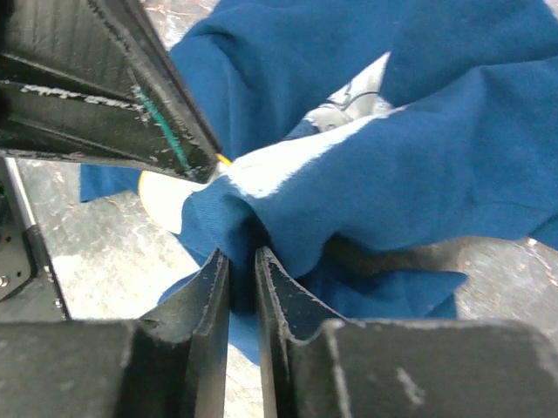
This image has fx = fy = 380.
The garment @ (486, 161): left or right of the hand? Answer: Right.
